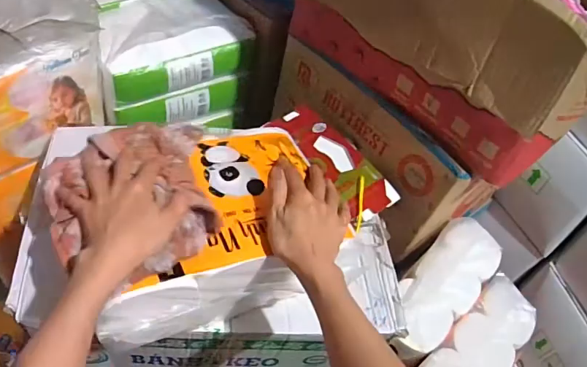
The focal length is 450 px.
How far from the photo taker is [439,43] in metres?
0.545

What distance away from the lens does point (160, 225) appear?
1.273 feet

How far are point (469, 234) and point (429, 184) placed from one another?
0.569 feet

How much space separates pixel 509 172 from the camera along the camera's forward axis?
1.966ft

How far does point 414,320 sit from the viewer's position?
23.94 inches

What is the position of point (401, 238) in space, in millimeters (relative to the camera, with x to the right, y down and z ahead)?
(184, 86, 743)

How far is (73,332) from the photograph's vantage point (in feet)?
0.981

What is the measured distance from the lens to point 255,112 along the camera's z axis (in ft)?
3.188

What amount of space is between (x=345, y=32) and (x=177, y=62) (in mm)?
291

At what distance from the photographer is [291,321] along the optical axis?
20.45 inches

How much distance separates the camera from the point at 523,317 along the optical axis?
2.273 ft

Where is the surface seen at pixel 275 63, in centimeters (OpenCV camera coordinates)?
(-2.8, -24.0, 88.3)

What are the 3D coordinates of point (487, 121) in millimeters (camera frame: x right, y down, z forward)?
(266, -93, 569)

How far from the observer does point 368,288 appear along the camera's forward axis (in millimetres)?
580

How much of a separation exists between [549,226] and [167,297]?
3.078ft
